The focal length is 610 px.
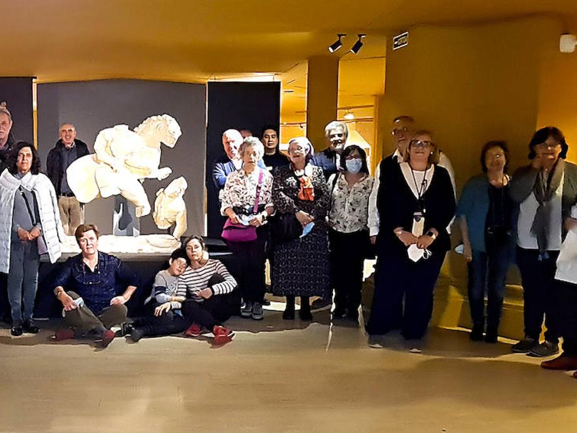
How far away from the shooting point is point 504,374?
347cm

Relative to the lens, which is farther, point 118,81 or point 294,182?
point 118,81

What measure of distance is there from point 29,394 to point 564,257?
2.85m

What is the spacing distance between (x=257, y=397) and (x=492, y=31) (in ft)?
9.55

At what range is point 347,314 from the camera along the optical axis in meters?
4.55

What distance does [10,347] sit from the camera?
3693 millimetres

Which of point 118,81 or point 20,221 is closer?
point 20,221

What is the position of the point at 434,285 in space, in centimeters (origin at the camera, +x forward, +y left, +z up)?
(392, -92, -44)

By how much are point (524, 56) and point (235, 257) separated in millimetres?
2436

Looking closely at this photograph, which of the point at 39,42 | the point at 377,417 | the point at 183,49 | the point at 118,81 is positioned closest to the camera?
the point at 39,42

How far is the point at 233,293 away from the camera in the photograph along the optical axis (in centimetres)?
426

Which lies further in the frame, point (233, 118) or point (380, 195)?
point (233, 118)

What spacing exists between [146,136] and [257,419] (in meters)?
3.47

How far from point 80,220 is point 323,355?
111 inches

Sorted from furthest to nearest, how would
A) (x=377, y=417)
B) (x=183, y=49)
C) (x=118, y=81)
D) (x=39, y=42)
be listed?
(x=118, y=81) > (x=183, y=49) > (x=377, y=417) > (x=39, y=42)

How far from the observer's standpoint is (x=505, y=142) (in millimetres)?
4085

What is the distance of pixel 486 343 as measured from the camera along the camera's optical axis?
13.3 ft

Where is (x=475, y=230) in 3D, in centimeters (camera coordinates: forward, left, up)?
(393, -118, -9)

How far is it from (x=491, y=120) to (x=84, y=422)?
10.7 ft

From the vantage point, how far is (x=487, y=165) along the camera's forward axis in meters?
3.95

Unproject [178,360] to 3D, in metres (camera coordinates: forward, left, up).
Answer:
(3.52, 0.64, -0.84)

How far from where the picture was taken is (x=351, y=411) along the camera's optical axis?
2876mm

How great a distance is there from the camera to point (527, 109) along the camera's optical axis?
4187mm
